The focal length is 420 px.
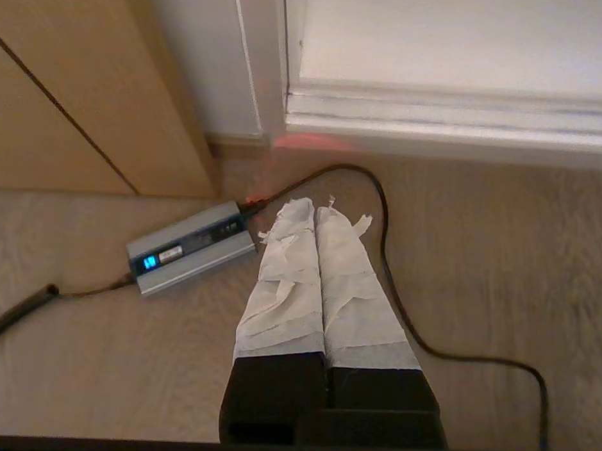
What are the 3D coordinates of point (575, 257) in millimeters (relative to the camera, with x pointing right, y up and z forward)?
(483, -57, 771)

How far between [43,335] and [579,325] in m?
0.929

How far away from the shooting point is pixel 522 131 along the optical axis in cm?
77.1

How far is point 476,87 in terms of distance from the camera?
79.1 centimetres

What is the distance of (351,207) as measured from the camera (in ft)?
2.582

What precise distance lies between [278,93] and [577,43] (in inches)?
23.01

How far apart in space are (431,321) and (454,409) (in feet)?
0.465

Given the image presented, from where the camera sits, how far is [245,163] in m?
0.817

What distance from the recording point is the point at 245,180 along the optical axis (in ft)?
2.646

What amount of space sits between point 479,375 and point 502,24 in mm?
654

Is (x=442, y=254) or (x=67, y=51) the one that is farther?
(x=442, y=254)

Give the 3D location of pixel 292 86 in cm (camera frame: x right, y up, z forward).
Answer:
(-1.7, 25.8, 78.3)

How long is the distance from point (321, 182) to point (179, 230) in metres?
0.280

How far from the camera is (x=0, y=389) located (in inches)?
26.90

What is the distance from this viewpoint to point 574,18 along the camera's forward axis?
0.841m

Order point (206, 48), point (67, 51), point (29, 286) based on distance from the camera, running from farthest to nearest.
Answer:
point (29, 286), point (206, 48), point (67, 51)

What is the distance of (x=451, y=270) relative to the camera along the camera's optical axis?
2.485 feet

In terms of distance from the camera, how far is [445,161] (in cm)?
82.5

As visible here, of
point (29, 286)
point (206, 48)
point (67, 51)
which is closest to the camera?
point (67, 51)

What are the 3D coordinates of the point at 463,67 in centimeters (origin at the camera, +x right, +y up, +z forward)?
(30.1, 29.4, 80.4)

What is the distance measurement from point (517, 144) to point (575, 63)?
193 millimetres

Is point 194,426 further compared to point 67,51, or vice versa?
point 194,426

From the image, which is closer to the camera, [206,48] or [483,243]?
[206,48]
